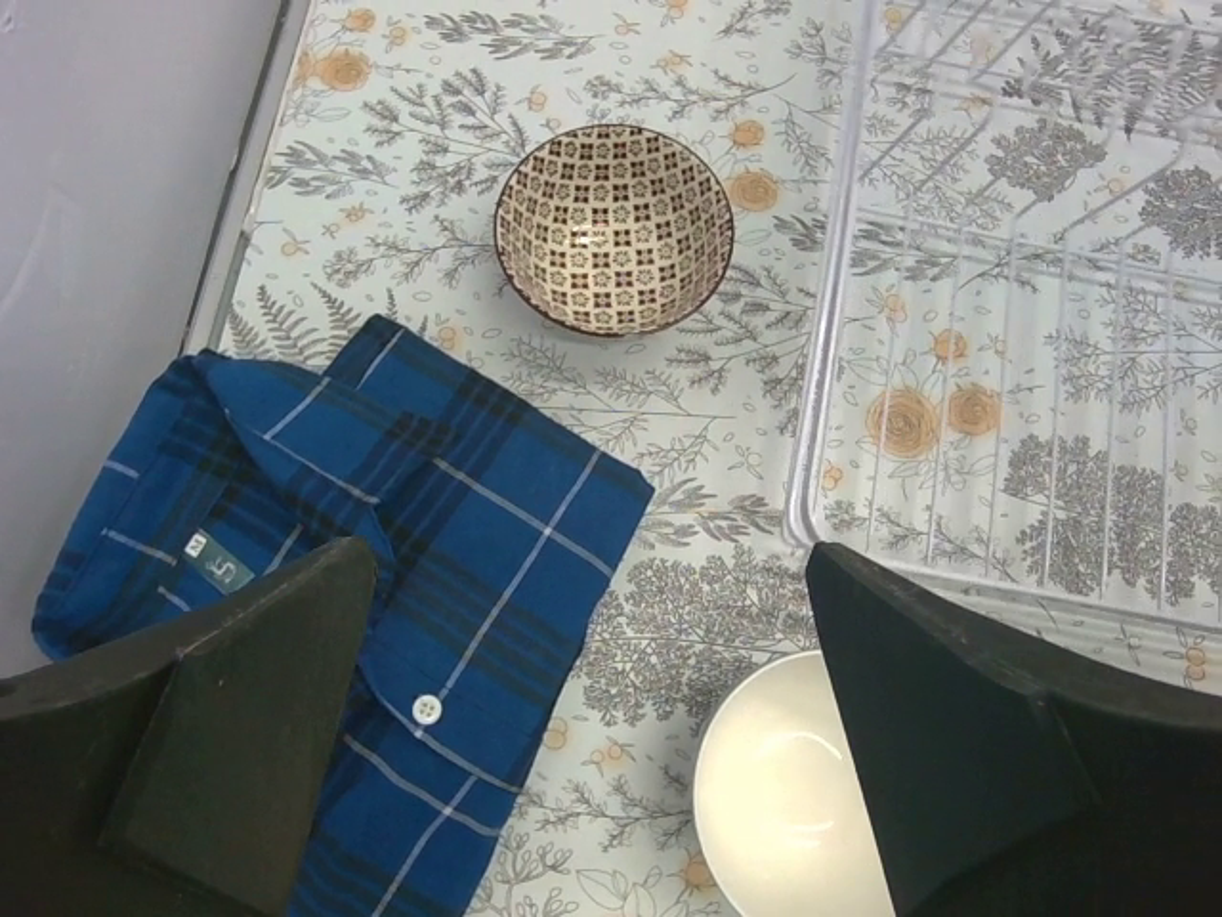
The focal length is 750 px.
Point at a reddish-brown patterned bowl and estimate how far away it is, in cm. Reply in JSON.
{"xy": [613, 214], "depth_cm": 41.5}
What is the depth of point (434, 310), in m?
0.418
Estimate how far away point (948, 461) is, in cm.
40.2
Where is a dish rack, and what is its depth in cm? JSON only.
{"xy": [1012, 419], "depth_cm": 40.9}
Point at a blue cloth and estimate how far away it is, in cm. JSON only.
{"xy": [499, 520], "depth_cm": 35.9}
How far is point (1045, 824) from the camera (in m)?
0.072
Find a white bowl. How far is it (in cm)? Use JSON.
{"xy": [783, 822], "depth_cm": 35.6}
